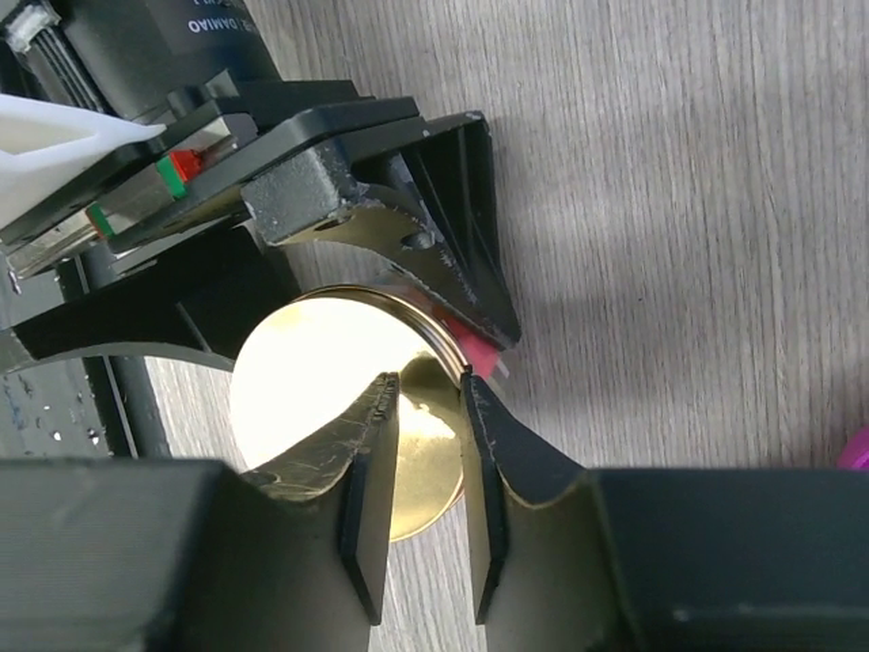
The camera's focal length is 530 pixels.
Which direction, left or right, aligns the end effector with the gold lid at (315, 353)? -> left
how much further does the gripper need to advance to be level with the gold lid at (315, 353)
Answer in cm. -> 1.5 cm
